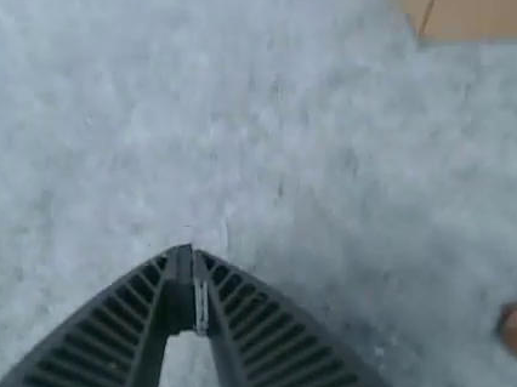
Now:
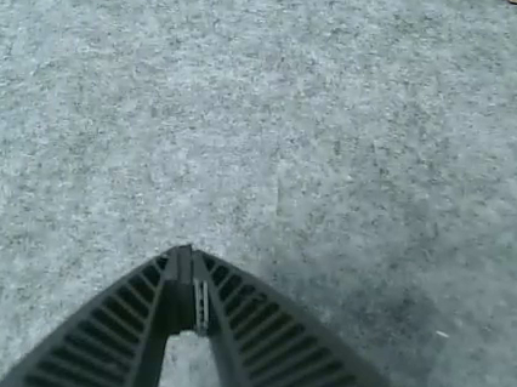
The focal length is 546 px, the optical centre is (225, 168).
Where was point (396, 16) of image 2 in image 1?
[328, 69]
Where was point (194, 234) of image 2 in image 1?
hidden
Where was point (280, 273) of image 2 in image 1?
hidden
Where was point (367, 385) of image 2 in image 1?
on the gripper
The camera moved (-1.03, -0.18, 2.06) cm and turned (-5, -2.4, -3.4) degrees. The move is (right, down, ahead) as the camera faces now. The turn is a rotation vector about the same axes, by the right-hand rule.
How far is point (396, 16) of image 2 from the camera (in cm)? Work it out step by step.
In image 1: (328, 69)
Lens distortion: small
Corrected for the turn = (328, 69) rotated by (5, 2.4, 3.4) degrees = (361, 25)
Shift in x = 361 − 396 = -35 px
Pixels from centre = 361 − 225 = 136 px
Depth = (focal length × move right − pixels from centre × move ahead) ÷ shift = (546 × (-1.03) − 136 × 2.06) ÷ (-35) = (-562.38 − 280.16) ÷ (-35) = -842.54 ÷ (-35) = 24.1 cm
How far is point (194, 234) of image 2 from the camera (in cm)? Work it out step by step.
In image 1: hidden, so can't triangulate
Depth ≈ 19.7 cm
